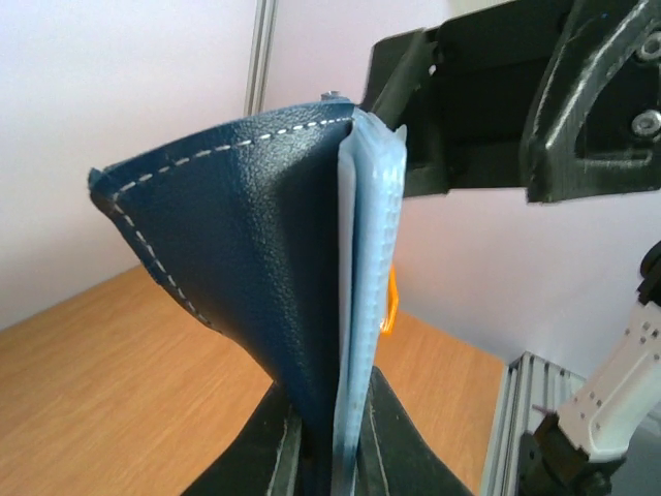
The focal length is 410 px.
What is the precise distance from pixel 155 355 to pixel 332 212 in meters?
0.65

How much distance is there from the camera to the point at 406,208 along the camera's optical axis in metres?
0.83

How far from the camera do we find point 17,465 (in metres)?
0.46

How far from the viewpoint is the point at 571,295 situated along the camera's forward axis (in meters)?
0.74

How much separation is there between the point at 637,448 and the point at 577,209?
0.41m

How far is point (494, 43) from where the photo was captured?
0.14m

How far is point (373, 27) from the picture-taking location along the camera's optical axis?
28.80 inches

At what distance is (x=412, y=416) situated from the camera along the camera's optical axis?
63.2cm

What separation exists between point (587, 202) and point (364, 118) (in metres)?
0.75

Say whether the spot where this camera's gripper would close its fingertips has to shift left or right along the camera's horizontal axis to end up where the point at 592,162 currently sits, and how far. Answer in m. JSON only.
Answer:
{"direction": "right", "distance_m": 0.067}

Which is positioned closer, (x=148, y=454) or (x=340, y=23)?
(x=148, y=454)

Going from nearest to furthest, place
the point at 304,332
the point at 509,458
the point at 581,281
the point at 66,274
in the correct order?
the point at 304,332 → the point at 509,458 → the point at 66,274 → the point at 581,281

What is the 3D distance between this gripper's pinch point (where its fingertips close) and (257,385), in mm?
564

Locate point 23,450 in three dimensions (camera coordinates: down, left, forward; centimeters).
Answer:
(24.1, 35.8, 47.2)

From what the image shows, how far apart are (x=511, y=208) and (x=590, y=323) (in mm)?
265

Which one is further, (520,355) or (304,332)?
(520,355)

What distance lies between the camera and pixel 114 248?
729 mm

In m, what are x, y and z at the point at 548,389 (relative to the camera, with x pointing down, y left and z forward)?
(0.268, -0.413, 0.747)

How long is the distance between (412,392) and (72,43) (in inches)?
28.16

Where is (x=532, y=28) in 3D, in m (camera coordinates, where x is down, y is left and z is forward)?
(-0.073, -0.069, 0.135)

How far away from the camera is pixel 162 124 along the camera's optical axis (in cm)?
71.0

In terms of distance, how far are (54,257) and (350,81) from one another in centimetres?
60.5

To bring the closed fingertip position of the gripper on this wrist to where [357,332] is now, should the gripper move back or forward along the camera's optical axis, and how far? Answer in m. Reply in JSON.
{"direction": "back", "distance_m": 0.032}

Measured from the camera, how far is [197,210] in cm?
6.0

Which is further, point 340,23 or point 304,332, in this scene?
point 340,23

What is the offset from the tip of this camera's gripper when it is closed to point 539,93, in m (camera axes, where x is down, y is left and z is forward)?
(-0.071, -0.051, 0.002)

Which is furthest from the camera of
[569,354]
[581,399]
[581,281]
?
[569,354]
